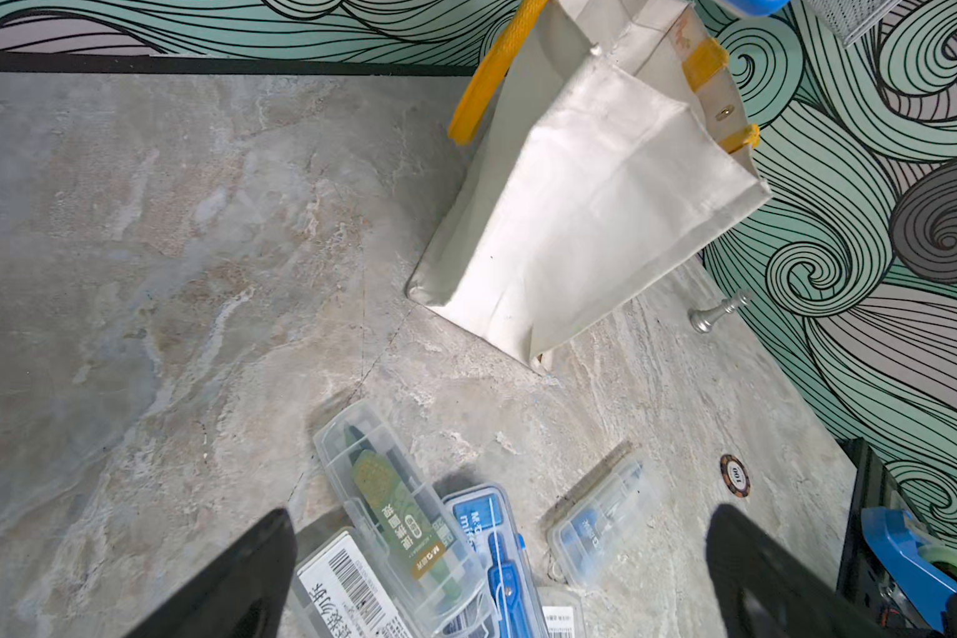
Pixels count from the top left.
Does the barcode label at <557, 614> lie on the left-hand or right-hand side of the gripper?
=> right
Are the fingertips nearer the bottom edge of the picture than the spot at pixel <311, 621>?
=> no
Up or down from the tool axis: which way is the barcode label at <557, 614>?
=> down
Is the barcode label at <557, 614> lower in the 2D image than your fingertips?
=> yes
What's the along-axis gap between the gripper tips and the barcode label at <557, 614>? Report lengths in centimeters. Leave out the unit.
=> 9.1
